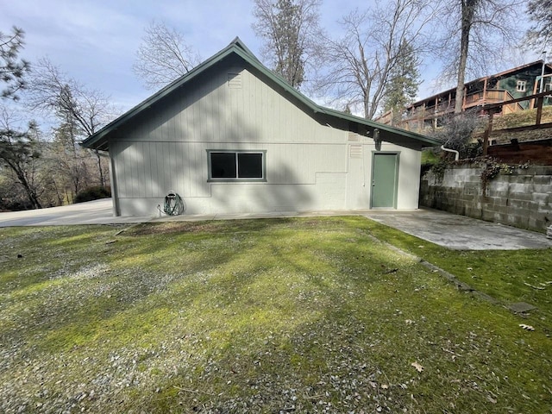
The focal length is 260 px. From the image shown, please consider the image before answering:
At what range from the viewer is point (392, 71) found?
17.5m

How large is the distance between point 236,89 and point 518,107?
65.1 feet

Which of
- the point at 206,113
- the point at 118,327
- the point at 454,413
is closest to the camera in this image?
the point at 454,413

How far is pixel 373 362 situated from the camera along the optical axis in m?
1.84

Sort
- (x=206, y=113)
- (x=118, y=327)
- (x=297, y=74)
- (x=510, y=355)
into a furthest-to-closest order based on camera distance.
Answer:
1. (x=297, y=74)
2. (x=206, y=113)
3. (x=118, y=327)
4. (x=510, y=355)

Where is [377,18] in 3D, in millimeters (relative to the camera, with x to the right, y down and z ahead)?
(6489, -12067, 16438)

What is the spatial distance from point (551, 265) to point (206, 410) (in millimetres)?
4966

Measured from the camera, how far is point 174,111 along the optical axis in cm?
819

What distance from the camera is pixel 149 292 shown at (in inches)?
120

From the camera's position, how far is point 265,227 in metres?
6.61

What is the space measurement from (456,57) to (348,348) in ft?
51.2

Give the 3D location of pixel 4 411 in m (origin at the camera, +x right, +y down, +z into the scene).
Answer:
(-1.59, 1.20, 1.50)

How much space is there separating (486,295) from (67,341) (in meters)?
4.13

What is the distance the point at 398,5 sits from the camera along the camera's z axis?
15719 mm

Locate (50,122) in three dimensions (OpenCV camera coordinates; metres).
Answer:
(-17.41, -6.49, 19.81)

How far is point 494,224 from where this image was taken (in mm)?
6438

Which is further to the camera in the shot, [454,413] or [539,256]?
[539,256]

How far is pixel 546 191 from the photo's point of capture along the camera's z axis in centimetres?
537

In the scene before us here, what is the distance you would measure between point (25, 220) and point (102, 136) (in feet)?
13.5

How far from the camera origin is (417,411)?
4.80ft

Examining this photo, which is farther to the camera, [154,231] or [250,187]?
[250,187]

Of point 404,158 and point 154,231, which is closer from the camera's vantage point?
point 154,231

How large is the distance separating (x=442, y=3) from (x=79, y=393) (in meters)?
18.0
